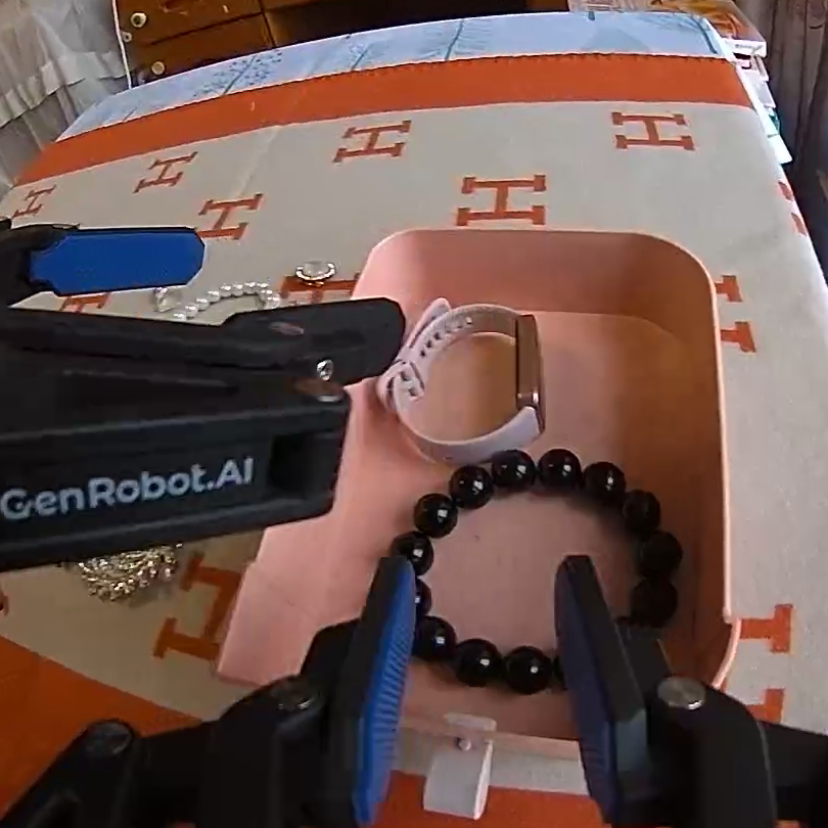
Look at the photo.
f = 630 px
> Would you mind estimating how wide the pink watch at pixel column 449, row 322 is, in centimetres? No need to be exact. Tell me briefly.
Around 6 cm across.
> closer one? the orange-and-cream cloth at pixel column 313, row 151 / the pink tray at pixel column 625, row 309
Answer in a sentence.
The pink tray sits closer.
> What distance is the pink watch at pixel column 449, row 322 from the camera at, in centimetres? No need to be exact. Answer in a sentence.
I'd estimate 25 cm.
